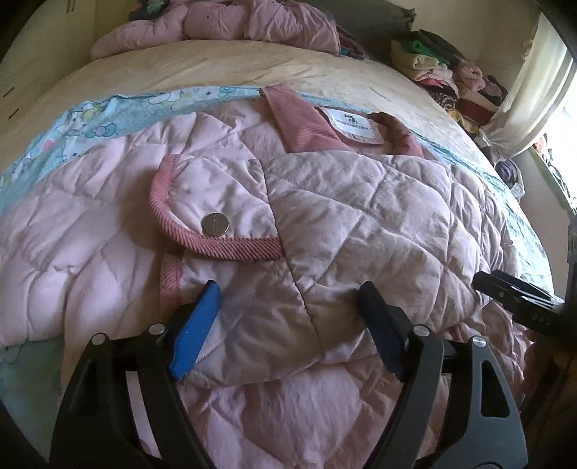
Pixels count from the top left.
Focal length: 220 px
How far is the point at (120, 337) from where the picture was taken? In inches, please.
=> About 3.2 inches.
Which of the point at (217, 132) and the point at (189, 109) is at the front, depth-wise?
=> The point at (217, 132) is closer to the camera.
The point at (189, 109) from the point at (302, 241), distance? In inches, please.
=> roughly 10.8 inches
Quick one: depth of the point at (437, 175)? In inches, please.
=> About 6.8 inches.
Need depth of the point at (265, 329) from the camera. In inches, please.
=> Approximately 3.9 inches.
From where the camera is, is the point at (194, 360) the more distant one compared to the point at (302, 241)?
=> no
